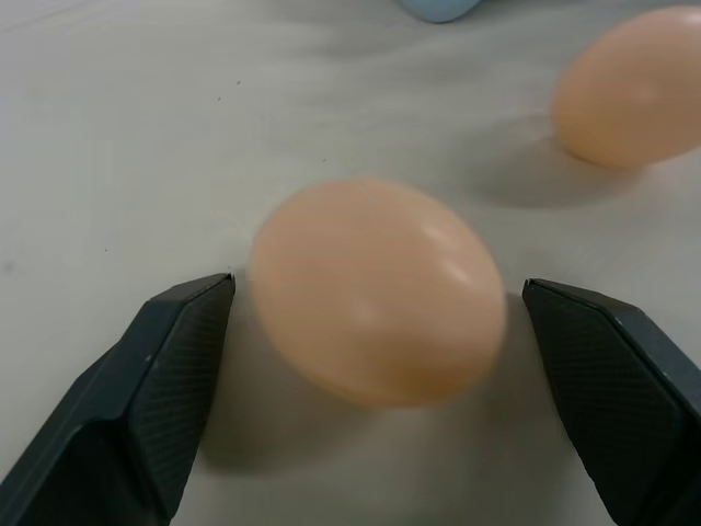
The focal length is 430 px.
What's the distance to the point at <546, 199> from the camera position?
11.5 centimetres
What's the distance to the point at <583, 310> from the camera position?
7.6 centimetres
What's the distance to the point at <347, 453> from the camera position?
8.1 centimetres
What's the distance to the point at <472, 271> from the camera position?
7.3 centimetres
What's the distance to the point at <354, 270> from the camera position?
7.1 centimetres
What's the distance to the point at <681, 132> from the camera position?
10.0 centimetres
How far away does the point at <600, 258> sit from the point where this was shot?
10.4 centimetres
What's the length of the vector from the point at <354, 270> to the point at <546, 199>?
7.1 centimetres
